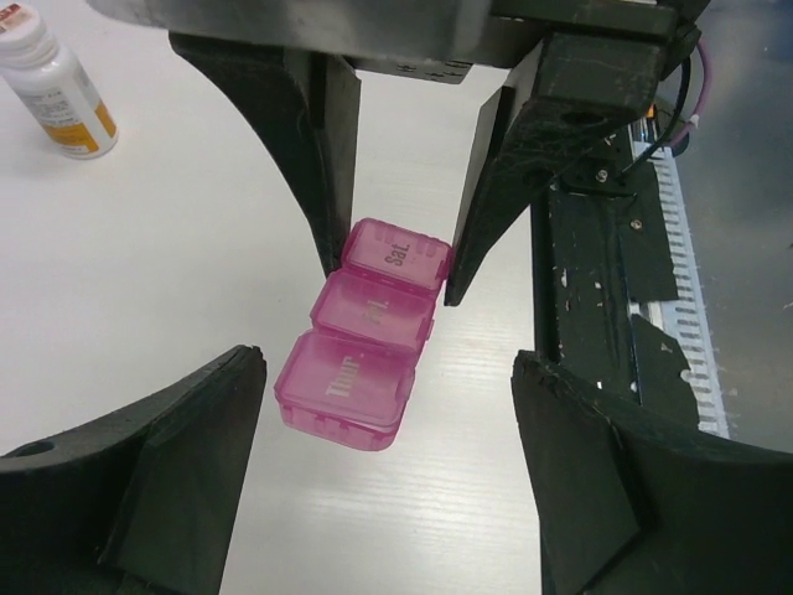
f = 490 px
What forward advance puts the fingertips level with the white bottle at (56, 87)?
25.9 centimetres

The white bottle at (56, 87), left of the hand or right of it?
left

